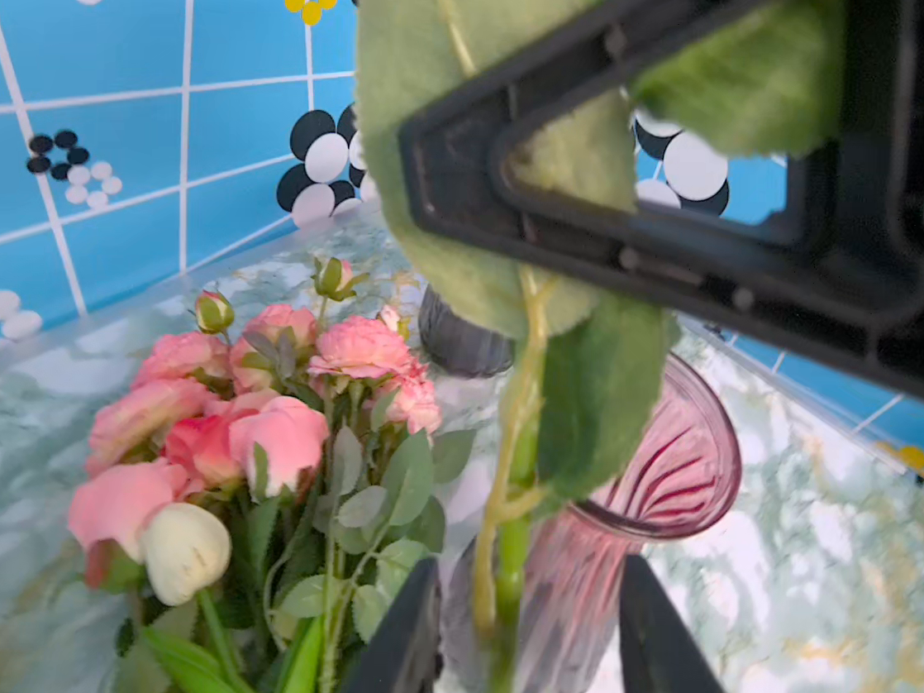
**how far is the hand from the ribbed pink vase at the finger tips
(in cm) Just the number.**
25.9

